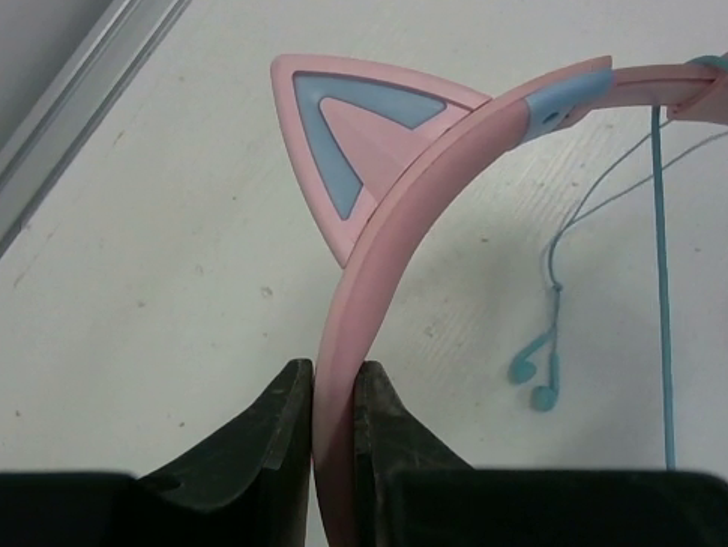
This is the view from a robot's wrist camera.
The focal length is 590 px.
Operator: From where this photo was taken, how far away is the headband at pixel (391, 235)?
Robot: Approximately 13.4 centimetres
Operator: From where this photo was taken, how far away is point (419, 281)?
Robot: Approximately 36.6 centimetres
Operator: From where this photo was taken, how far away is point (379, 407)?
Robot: Approximately 10.8 centimetres
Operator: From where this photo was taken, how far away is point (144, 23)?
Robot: Approximately 41.4 centimetres
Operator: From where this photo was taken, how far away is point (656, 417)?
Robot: Approximately 34.7 centimetres
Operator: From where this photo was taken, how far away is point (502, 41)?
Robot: Approximately 38.7 centimetres
